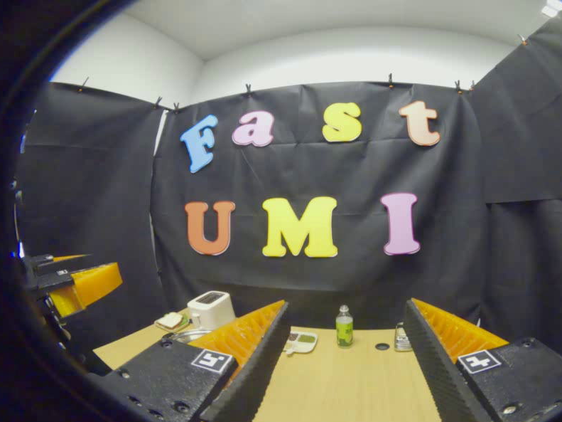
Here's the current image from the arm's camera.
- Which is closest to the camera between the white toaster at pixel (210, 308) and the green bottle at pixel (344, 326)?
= green bottle
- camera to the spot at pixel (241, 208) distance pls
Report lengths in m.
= 1.148
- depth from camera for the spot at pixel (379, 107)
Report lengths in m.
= 1.023
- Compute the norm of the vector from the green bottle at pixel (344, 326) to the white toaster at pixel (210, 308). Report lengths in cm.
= 53.6
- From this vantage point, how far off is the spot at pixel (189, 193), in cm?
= 120.2
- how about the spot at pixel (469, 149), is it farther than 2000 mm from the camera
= no
